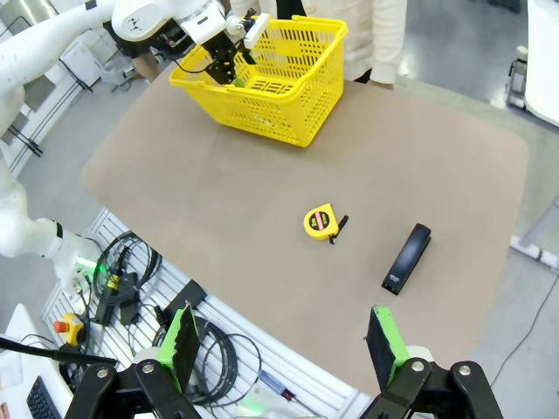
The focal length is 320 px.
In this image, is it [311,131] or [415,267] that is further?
[311,131]

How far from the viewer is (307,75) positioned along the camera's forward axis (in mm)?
503

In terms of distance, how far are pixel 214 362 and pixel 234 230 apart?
291 mm

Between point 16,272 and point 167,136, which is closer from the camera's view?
point 167,136

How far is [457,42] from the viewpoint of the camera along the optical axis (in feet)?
5.68

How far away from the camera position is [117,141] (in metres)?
1.05

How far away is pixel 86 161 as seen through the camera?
98.04 inches

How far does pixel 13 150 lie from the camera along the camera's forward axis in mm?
2895

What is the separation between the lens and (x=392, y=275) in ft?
1.52

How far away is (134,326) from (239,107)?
1.877 feet

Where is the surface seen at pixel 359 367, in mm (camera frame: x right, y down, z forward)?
(136, 238, 462)

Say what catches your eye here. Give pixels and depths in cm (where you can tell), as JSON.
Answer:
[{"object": "basket", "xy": [288, 83]}, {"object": "rack", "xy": [177, 281], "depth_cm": 71.9}]

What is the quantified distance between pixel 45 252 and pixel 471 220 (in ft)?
3.22

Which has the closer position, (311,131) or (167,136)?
(311,131)

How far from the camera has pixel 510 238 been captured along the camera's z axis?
43.1cm

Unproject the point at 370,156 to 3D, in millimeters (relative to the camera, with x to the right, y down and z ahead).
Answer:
(195, -128, 618)

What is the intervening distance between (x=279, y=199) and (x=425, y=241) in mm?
320

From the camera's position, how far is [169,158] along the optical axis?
90.1cm
